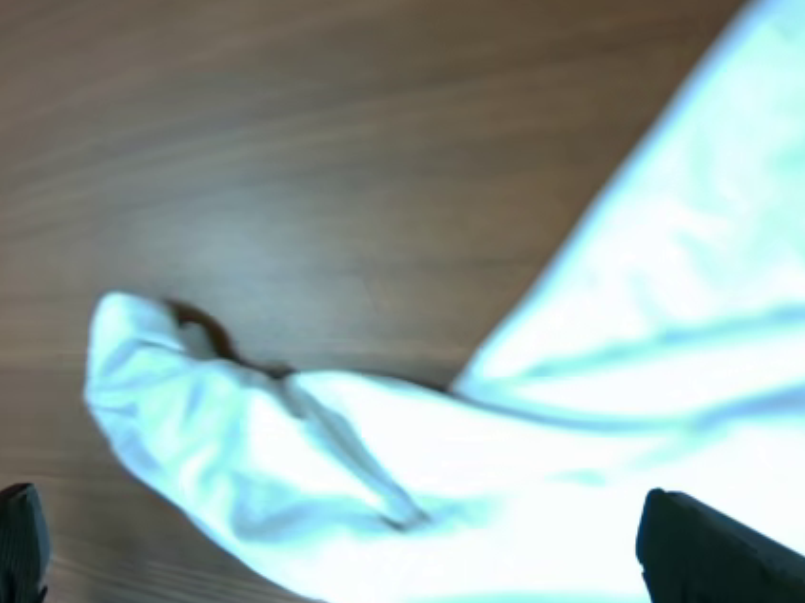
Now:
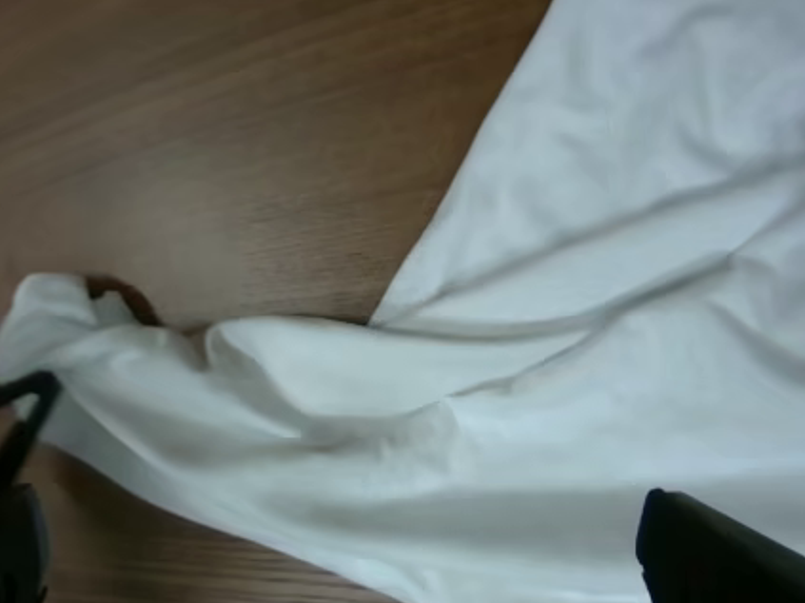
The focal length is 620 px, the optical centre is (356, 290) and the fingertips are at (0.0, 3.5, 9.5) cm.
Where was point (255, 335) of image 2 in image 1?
[343, 391]
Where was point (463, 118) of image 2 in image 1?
[570, 199]
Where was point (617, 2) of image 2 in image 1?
[749, 107]
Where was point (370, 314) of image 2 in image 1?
[451, 382]
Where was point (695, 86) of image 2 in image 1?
out of view
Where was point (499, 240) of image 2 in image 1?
[600, 327]
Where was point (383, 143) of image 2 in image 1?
[485, 214]
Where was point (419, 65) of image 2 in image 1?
[532, 140]
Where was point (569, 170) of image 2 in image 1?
[681, 267]
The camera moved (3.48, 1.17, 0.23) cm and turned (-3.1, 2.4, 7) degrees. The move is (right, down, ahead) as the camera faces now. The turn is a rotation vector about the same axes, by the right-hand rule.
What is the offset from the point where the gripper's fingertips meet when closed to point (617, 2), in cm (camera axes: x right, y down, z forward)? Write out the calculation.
In image 1: (749, 107)
Lens distortion: small
Without the rotation = (749, 107) rotated by (3.1, -2.4, -7) degrees = (694, 30)
Parallax in x = 694 - 617 = 77 px
Pixels from centre = 694 - 356 = 338 px
Depth = (focal length · move right - pixels from centre · move ahead) / parallax = (620 · 3.48 - 338 · 0.23) / 77 = (2157.6 - 77.74) / 77 = 2079.86 / 77 = 27.0 cm
Right of the camera ≈ 11.5 cm
Down from the camera ≈ -12.7 cm
From the fingertips = (right, down, depth) - fingertips = (11.5, -12.7, 27.0) - (0.0, 3.5, 9.5) = (11.5, -16.2, 17.5) cm
Would the fingertips close on that exact spot? no
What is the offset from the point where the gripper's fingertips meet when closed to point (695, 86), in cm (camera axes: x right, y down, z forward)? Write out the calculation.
In image 1: out of view, so can't triangulate
Estimated depth ≈ 25.4 cm
Right of the camera ≈ 14.1 cm
Down from the camera ≈ -8.5 cm
From the fingertips = (right, down, depth) - fingertips = (14.1, -8.5, 25.4) - (0.0, 3.5, 9.5) = (14.1, -12.0, 15.9) cm
Would the fingertips close on that exact spot? no
